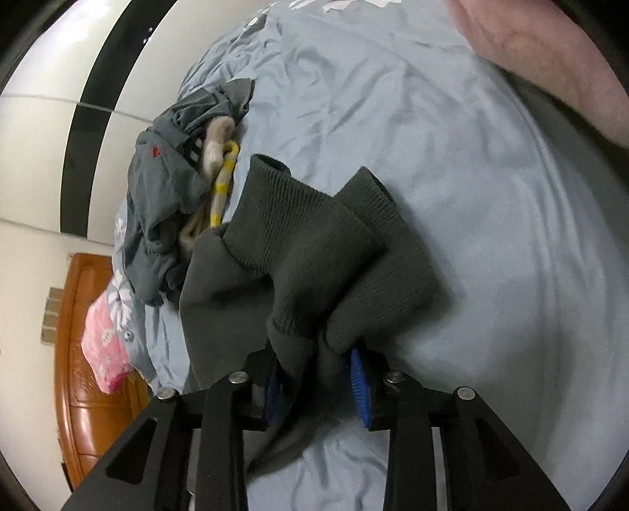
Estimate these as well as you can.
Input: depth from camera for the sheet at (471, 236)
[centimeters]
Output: roughly 10.0 cm
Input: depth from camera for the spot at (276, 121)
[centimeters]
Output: roughly 21.9 cm
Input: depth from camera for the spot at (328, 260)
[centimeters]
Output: roughly 9.7 cm
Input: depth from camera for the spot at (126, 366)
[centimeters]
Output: roughly 56.5 cm
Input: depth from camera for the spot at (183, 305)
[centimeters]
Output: roughly 14.2 cm
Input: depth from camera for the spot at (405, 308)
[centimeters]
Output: roughly 10.1 cm
